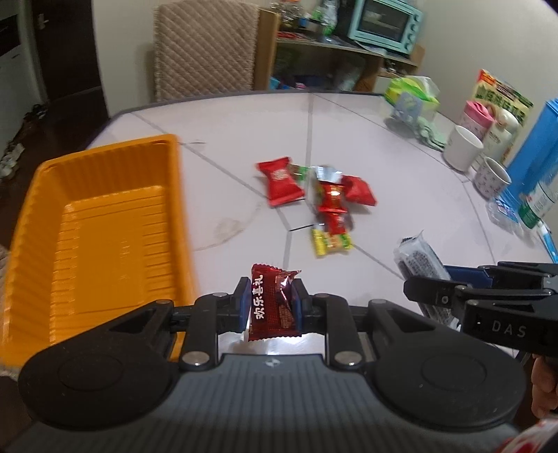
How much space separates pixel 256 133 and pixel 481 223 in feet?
1.59

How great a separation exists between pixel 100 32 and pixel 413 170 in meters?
1.40

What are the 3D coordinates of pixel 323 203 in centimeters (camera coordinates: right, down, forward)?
(6.4, -2.1, 32.5)

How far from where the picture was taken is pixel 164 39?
0.80 metres

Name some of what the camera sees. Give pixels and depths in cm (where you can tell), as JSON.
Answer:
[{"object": "quilted chair", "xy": [206, 52], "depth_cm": 91.3}, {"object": "blue box", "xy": [537, 157]}, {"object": "green tissue pack", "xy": [413, 91]}, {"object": "clear packet", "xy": [417, 260]}, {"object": "dark red candy packet", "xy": [274, 303], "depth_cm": 15.3}, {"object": "pink container", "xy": [476, 117], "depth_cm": 47.0}]

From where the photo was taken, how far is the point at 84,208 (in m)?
0.30

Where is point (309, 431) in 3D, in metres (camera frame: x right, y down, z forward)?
(0.007, 0.040, 0.037)

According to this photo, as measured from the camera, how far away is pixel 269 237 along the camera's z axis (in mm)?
318

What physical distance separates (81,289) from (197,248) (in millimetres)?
155

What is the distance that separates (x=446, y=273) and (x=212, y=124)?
17.56 inches

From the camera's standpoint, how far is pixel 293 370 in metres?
0.06

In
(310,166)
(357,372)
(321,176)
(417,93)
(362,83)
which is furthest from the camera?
(362,83)

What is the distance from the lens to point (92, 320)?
0.21m

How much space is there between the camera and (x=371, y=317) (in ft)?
0.28

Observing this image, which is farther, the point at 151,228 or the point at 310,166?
the point at 310,166

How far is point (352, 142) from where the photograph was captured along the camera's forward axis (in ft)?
1.60

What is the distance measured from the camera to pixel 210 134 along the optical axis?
441 mm

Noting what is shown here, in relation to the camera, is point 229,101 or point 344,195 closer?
point 344,195
